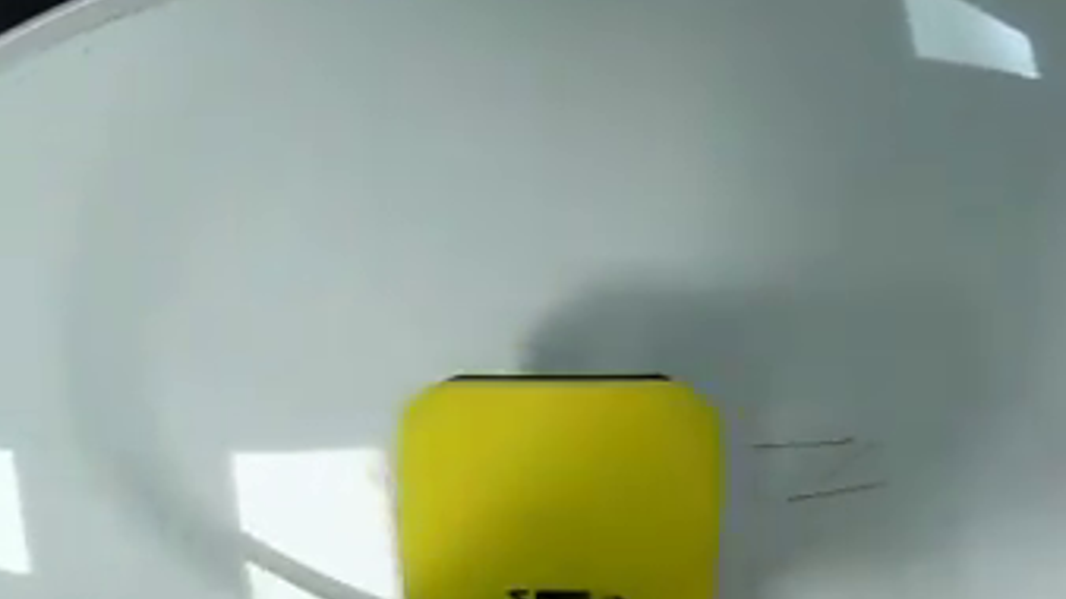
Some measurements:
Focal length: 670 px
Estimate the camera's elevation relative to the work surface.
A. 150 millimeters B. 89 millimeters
A.
